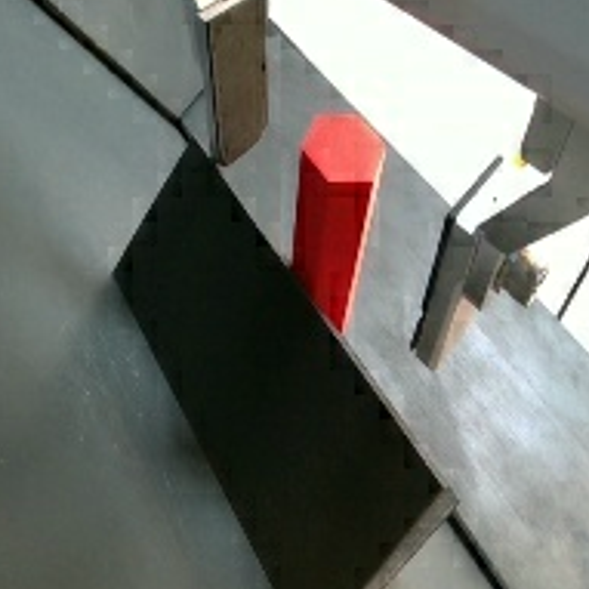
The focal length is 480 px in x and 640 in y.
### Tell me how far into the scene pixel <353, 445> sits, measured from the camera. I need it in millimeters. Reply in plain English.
I'd say 125 millimetres.

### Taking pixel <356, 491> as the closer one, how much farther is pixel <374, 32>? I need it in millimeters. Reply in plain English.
Roughly 511 millimetres.

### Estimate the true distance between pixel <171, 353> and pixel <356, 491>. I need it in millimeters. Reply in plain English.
roughly 71 millimetres

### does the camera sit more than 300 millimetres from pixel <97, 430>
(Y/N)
N

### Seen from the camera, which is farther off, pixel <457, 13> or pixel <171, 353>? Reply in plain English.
Pixel <171, 353>, it's more distant.

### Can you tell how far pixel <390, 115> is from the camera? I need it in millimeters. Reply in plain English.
Maybe 651 millimetres.

